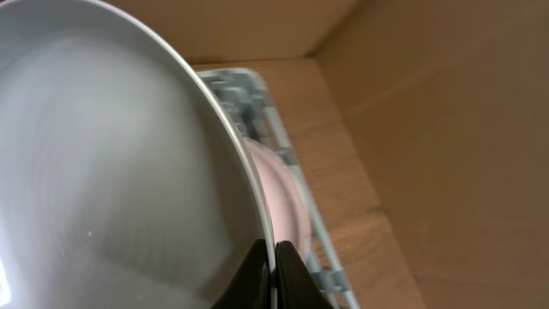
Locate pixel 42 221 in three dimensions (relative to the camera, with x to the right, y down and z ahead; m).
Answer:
(-0.122, 0.036, 0.147)

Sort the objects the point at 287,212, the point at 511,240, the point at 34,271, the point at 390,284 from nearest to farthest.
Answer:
the point at 34,271 < the point at 287,212 < the point at 511,240 < the point at 390,284

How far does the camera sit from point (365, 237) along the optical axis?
56.1cm

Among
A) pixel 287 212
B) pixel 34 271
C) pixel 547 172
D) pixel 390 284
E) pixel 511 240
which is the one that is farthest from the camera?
pixel 390 284

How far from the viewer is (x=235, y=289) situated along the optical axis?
0.06 meters

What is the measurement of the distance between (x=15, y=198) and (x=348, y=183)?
0.53 m

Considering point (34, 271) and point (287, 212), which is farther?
point (287, 212)

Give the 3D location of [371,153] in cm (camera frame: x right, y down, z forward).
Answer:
(21.6, 0.0, 60.0)

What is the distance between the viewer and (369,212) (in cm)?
58.9

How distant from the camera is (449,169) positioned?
484 millimetres

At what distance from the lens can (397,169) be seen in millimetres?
561

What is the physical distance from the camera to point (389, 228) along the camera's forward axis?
0.60 m

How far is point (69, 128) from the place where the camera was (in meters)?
0.14

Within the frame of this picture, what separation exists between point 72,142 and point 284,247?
12.2cm

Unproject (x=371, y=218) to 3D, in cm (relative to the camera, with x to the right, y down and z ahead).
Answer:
(21.1, 13.8, 58.6)

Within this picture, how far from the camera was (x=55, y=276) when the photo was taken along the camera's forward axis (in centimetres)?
15.2

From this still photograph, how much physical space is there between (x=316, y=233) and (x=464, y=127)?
0.980 ft

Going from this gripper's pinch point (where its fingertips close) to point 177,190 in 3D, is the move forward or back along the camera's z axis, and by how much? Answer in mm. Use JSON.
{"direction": "forward", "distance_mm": 37}

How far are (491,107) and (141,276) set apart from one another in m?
0.50

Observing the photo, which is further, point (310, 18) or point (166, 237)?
point (310, 18)

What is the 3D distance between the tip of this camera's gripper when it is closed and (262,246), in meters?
0.01

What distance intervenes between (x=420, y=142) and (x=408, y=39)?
0.18 metres

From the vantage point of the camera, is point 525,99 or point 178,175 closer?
point 178,175

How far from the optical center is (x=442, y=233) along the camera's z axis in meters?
0.52

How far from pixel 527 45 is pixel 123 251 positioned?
51.9cm

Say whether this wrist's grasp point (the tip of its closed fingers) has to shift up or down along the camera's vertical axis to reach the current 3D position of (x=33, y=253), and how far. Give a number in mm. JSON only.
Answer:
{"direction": "down", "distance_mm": 20}

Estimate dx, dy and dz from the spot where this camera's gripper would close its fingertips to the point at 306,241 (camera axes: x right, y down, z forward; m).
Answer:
(0.035, 0.053, 0.182)
